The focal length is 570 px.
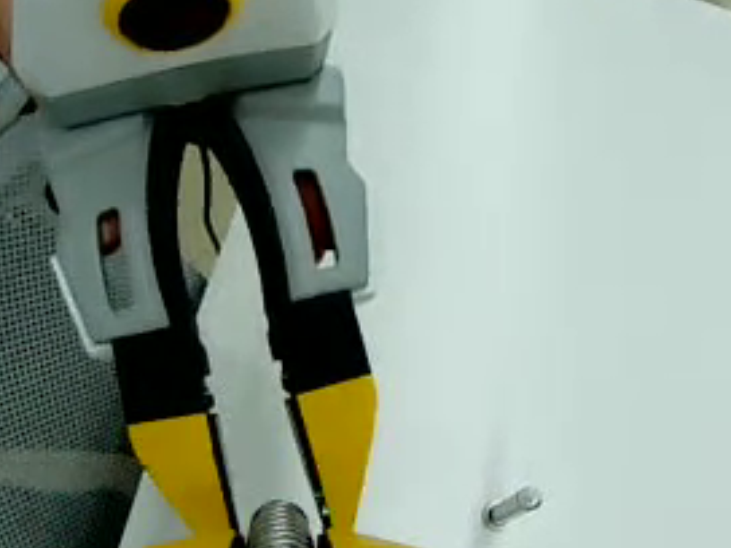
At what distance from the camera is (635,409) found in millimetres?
315

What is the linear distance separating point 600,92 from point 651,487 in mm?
341

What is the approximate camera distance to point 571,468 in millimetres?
297

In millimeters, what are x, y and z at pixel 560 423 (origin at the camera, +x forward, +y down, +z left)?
(311, 86, -116)

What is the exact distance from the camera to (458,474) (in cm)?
29.5

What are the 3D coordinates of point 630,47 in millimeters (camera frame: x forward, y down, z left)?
(515, -233, -285)

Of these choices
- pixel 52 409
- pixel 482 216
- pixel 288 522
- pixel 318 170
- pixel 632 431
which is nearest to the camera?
pixel 288 522

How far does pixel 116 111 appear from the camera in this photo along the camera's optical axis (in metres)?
0.132

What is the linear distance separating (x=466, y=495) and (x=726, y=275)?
26.1 cm

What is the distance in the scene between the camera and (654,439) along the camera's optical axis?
30.5cm

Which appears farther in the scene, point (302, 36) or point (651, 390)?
point (651, 390)

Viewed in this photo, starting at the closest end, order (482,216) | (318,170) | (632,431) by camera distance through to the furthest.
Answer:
(318,170), (632,431), (482,216)

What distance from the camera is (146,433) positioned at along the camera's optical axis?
0.421 feet

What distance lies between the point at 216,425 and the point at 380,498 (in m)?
0.178

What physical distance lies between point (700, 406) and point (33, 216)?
0.416 meters

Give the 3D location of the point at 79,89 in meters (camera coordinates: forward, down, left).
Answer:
(0.115, -0.044, 0.066)

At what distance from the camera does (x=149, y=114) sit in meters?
0.139

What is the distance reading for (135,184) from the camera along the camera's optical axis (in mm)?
136

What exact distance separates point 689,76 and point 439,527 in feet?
1.640

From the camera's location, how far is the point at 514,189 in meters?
0.404

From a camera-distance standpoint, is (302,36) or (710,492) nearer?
(302,36)

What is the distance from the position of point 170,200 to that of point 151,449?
0.067 m

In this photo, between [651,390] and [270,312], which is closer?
[270,312]
